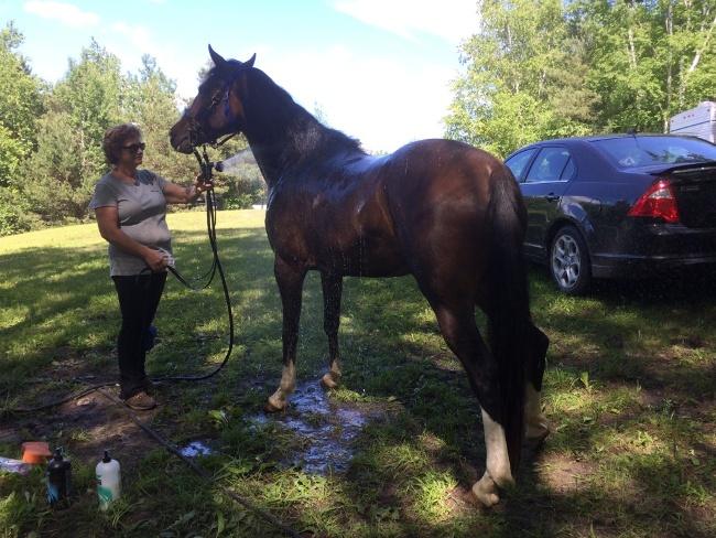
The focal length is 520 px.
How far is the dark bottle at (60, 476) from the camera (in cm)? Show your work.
Opposite edges: (58, 447), (58, 504)
True size ≈ 29.4 cm
Size in pixels = 504 - 447 = 57 px
Depth = focal length × true size / size in pixels = 520 × 29.4 / 57 = 268.2 cm
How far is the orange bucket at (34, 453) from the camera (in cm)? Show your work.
Opposite edges: (21, 453), (51, 453)
True size ≈ 17.6 cm
Size in pixels = 51 - 21 = 30 px
Depth = focal length × true size / size in pixels = 520 × 17.6 / 30 = 305.1 cm
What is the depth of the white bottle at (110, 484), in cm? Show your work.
Opposite edges: (104, 450), (108, 508)
True size ≈ 29.3 cm
Size in pixels = √((108 - 104)² + (508 - 450)²) = 58 px
Depth = focal length × true size / size in pixels = 520 × 29.3 / 58 = 262.7 cm
